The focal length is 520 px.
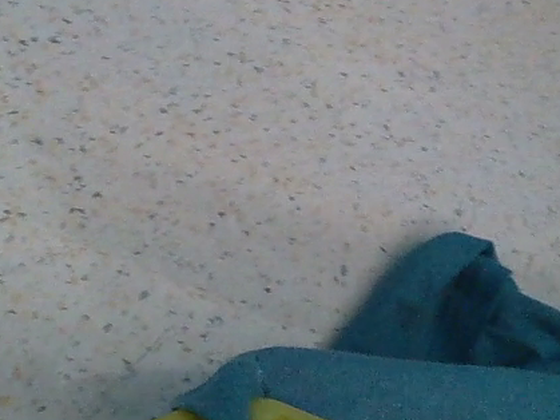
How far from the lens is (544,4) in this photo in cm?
39.1

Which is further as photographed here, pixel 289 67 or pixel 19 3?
pixel 289 67

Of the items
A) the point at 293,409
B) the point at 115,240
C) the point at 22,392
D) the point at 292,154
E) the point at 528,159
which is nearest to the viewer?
the point at 293,409

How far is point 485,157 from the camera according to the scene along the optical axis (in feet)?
1.031

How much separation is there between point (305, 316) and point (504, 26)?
0.831 ft

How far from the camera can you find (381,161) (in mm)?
277

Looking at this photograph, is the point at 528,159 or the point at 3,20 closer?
the point at 3,20

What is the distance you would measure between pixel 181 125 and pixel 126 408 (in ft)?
0.394

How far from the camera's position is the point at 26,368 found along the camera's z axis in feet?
0.567

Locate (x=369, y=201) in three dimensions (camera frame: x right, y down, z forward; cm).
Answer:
(4.4, -0.4, 26.5)

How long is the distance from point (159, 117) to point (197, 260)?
6.5cm

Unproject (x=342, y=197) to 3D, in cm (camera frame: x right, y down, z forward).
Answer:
(3.0, -0.6, 25.8)

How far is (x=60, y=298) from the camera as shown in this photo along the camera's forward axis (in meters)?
0.185

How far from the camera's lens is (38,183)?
19.4 centimetres

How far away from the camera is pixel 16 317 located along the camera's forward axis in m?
0.176

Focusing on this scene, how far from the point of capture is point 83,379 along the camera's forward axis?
180 millimetres

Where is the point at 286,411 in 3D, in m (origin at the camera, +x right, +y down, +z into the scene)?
(0.001, 0.032, 0.082)

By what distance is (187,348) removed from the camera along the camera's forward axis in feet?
0.661

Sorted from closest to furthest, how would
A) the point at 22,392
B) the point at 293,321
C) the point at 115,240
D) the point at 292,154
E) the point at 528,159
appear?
the point at 22,392, the point at 115,240, the point at 293,321, the point at 292,154, the point at 528,159

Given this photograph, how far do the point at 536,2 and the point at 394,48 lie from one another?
0.151 meters

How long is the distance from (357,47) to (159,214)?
0.497 feet

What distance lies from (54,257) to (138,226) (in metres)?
0.035

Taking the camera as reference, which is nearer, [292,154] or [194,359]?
[194,359]
